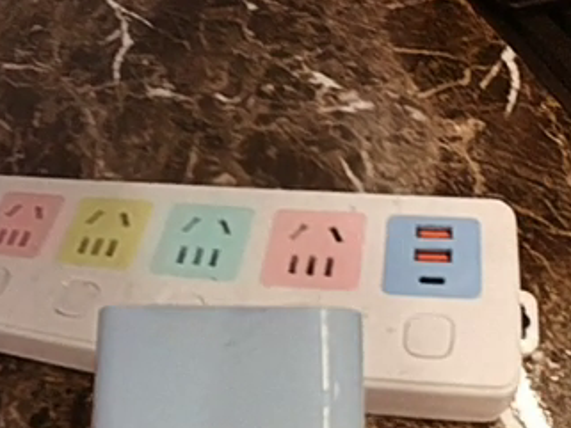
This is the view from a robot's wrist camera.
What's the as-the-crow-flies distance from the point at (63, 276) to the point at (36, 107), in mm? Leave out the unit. 165
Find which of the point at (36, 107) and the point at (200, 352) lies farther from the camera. point at (36, 107)
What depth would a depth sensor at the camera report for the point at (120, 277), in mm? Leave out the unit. 218
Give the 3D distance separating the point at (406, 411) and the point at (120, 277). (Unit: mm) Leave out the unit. 112
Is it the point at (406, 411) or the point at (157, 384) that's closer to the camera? point at (157, 384)
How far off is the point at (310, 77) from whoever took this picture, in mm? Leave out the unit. 327
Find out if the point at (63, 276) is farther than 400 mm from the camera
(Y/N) N
